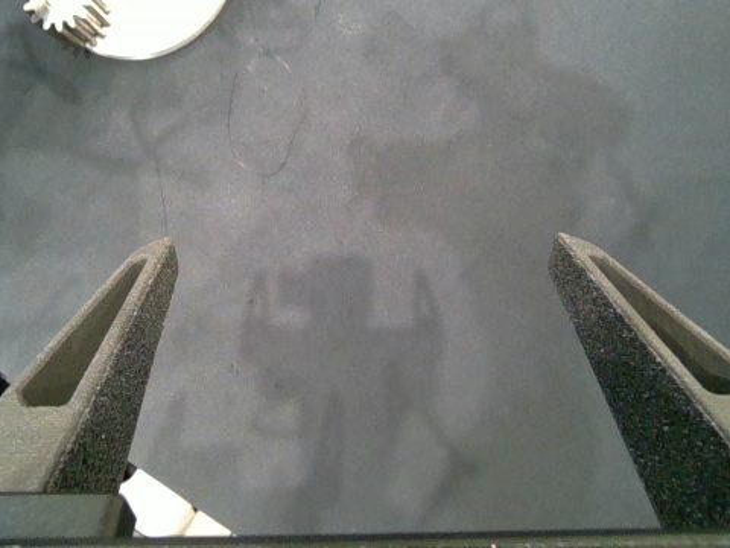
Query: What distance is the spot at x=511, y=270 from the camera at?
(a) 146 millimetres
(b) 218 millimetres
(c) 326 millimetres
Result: c
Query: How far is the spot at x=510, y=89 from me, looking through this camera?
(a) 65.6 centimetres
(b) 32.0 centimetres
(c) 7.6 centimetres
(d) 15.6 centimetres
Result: b
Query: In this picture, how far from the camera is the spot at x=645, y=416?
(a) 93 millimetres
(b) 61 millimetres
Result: a
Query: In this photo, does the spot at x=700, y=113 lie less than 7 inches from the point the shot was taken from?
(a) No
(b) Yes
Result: a
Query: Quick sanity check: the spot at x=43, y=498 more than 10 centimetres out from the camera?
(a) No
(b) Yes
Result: a
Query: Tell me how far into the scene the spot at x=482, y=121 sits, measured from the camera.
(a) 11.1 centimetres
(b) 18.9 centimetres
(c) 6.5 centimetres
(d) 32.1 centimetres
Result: d
